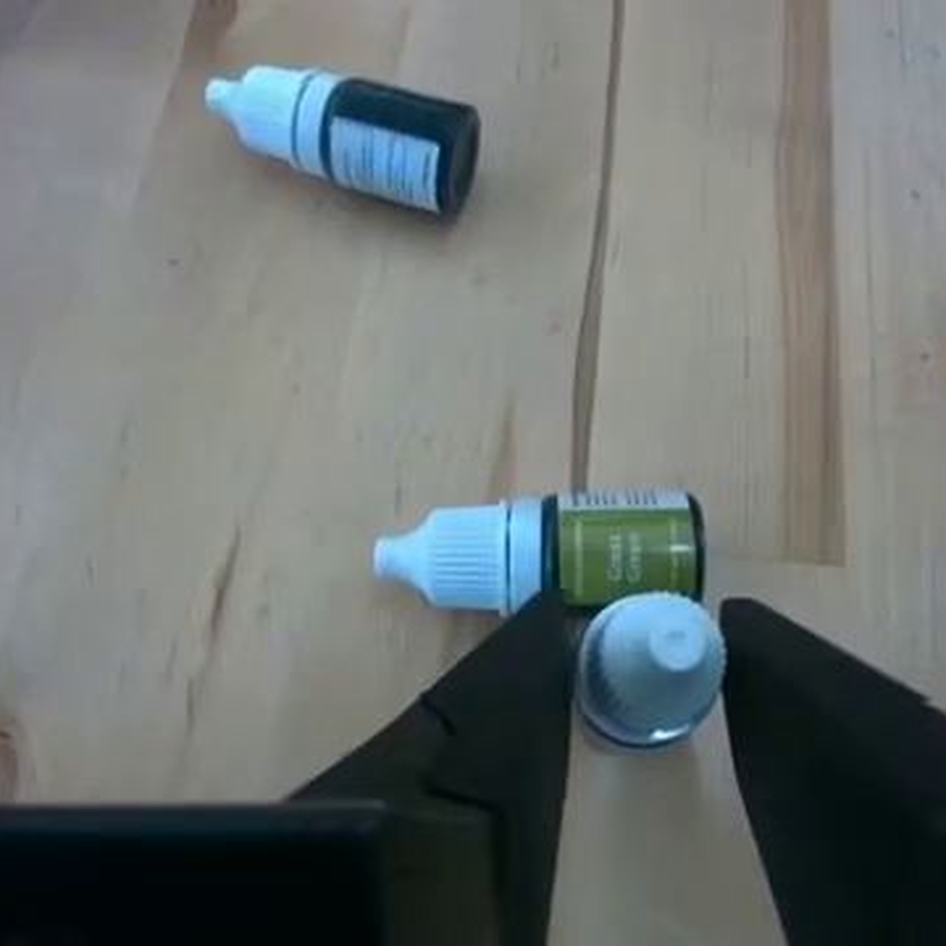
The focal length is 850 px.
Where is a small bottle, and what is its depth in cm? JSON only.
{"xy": [371, 135], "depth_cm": 14.3}
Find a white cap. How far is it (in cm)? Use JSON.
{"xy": [653, 647], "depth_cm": 9.1}
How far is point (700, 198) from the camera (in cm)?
16.1
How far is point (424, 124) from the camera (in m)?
0.144
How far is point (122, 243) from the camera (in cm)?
15.1
